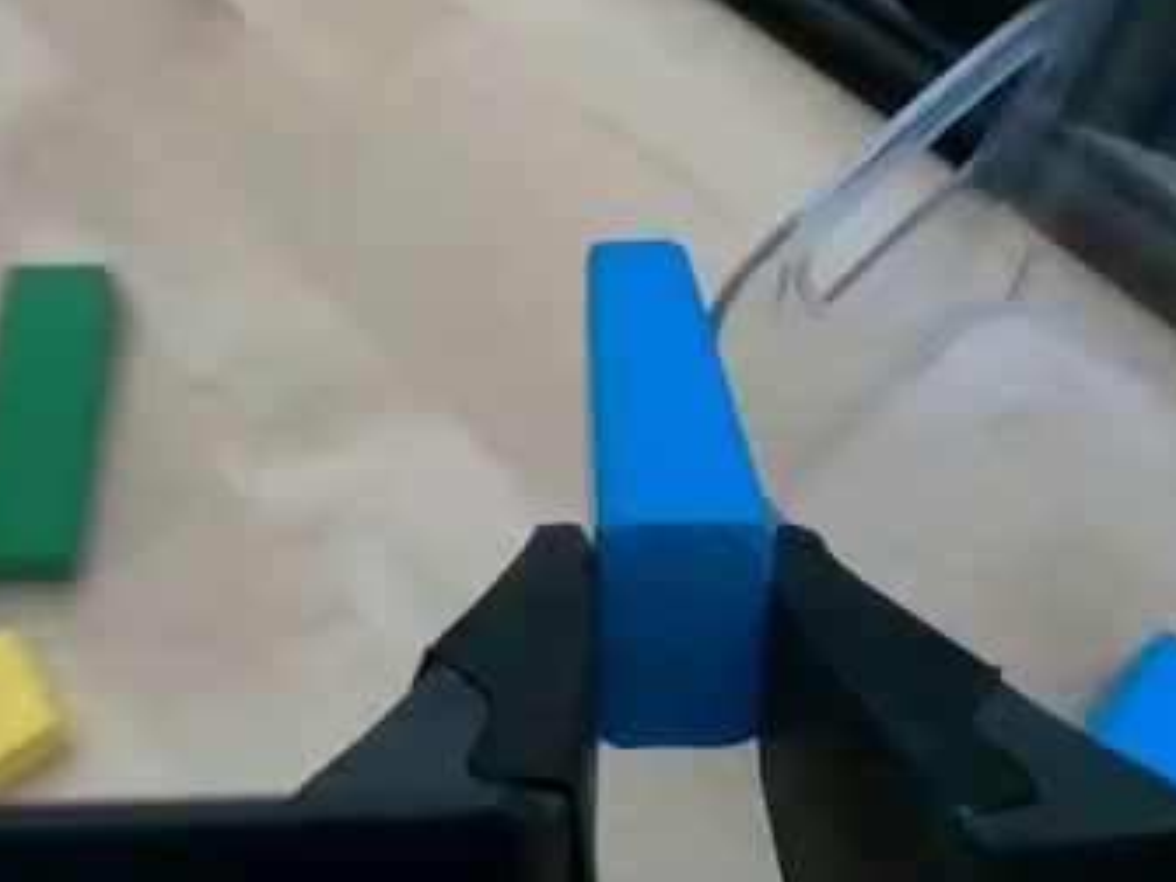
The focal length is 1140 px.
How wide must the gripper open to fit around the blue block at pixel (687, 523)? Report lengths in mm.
14 mm.
